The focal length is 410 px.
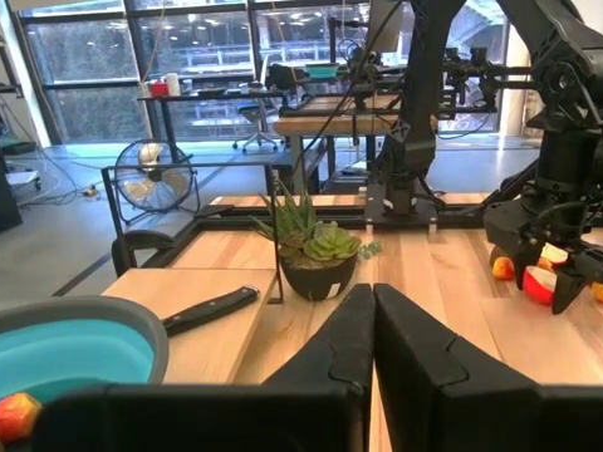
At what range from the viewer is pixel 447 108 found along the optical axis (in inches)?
76.96

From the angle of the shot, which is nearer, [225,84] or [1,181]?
[1,181]

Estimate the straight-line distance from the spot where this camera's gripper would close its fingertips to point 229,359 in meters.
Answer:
0.288

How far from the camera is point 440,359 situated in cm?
6.2

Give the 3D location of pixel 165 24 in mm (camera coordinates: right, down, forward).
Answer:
(-1309, -1954, 4078)

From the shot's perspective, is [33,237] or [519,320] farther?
[33,237]

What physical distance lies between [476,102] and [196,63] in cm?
311.6

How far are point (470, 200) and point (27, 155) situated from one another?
15.978 feet

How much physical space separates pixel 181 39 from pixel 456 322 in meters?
4.350

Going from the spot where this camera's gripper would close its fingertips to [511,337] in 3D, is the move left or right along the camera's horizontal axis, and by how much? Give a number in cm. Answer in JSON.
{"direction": "right", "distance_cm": 20.7}

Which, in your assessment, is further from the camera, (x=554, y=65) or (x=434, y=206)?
(x=434, y=206)

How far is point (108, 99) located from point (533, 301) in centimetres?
484.8

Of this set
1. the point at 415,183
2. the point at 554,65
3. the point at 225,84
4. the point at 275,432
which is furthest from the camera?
the point at 225,84

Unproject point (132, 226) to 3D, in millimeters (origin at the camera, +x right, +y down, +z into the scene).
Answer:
(-1227, 6, 3103)

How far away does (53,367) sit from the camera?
0.317 metres

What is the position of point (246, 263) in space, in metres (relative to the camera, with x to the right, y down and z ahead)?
(-0.082, 0.057, 0.633)

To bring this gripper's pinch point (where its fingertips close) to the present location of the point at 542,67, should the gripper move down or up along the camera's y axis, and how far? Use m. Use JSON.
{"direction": "up", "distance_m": 0.179}

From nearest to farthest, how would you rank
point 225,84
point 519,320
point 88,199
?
point 519,320, point 88,199, point 225,84

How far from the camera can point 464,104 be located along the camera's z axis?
1945mm

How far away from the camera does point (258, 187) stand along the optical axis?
11.169 feet

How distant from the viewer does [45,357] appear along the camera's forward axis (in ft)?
1.041

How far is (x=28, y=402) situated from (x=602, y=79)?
53.2 centimetres

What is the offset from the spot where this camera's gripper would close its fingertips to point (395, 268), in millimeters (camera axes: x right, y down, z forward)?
(116, 41, 474)

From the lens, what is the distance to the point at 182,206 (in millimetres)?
3295

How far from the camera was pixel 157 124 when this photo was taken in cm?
423.3

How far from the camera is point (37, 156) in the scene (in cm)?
448.9

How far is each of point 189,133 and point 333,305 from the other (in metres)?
3.914
